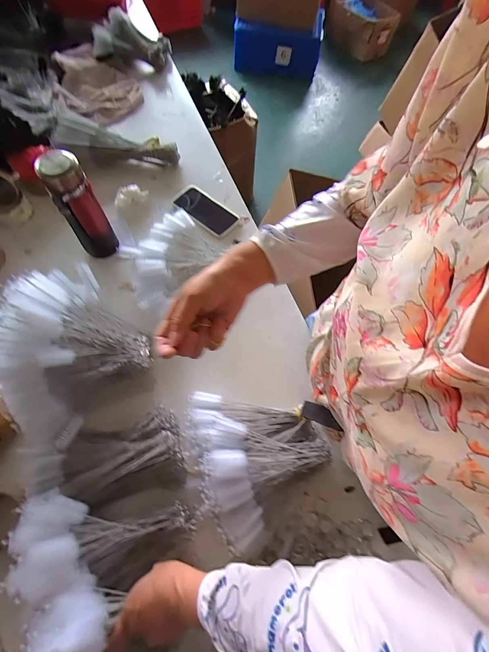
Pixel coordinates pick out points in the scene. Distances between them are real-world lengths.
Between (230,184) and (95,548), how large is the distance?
0.79 metres

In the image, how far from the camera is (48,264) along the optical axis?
68.3 centimetres

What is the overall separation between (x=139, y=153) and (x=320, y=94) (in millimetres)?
1979

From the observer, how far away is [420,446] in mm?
186

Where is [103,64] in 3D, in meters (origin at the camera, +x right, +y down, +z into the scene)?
(-0.413, -0.763, 0.898)

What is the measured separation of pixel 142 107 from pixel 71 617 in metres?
1.09

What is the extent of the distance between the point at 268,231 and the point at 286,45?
7.960ft

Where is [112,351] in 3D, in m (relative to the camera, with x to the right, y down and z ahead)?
(-0.206, 0.039, 0.479)

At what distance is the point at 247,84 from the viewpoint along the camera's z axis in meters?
1.99

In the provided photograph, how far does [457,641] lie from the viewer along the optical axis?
171mm

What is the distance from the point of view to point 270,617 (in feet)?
0.87

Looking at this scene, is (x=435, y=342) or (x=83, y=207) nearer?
(x=435, y=342)

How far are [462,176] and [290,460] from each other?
42.9 cm

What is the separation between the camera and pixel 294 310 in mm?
634

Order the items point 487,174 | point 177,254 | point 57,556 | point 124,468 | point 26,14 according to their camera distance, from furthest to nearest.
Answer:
point 26,14
point 177,254
point 124,468
point 57,556
point 487,174

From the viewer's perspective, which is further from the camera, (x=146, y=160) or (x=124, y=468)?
(x=146, y=160)

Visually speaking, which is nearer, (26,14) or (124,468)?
(124,468)

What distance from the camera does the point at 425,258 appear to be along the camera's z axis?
19.5 cm

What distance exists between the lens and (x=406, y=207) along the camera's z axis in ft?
0.75

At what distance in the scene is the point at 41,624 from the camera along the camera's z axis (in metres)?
0.32

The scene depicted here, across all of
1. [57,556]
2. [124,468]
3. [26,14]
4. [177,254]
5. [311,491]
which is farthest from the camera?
[26,14]

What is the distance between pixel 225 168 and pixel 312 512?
0.80 metres

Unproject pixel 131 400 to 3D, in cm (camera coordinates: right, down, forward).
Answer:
(-20.4, 13.4, 55.7)
